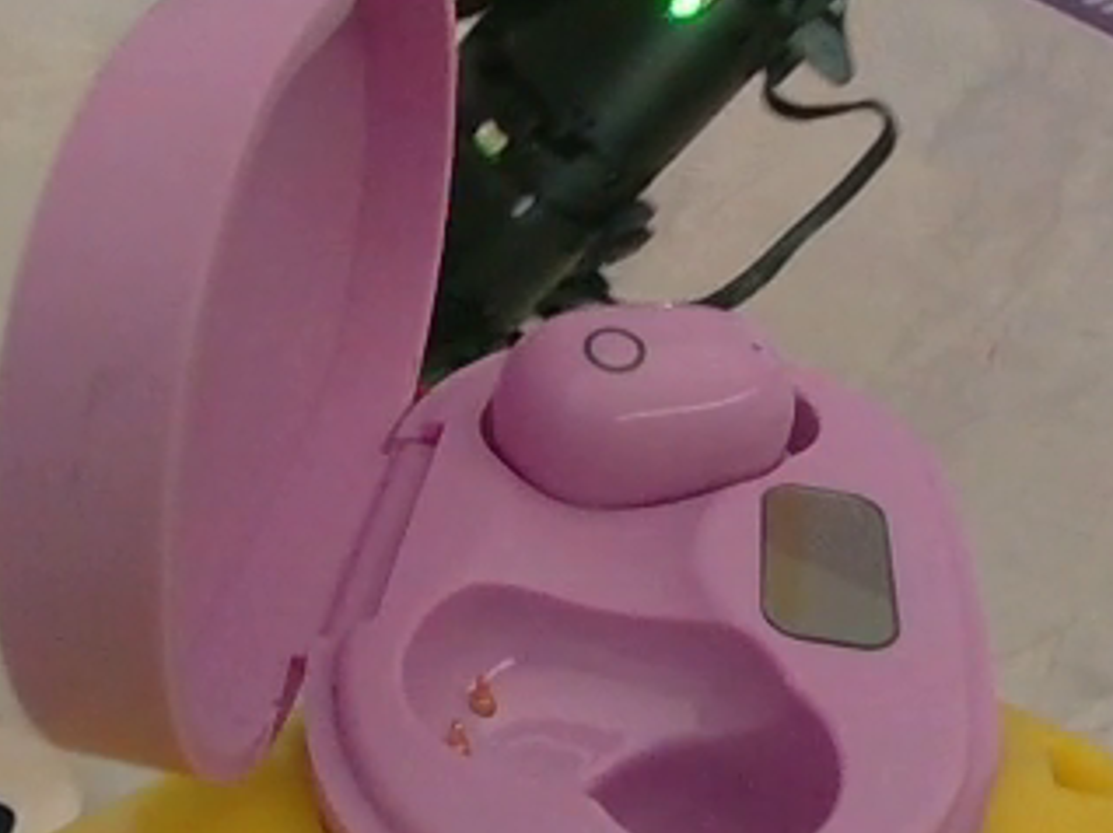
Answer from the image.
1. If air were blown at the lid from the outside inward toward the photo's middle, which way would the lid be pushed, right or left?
right
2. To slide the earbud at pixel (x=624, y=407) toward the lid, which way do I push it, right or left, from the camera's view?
left
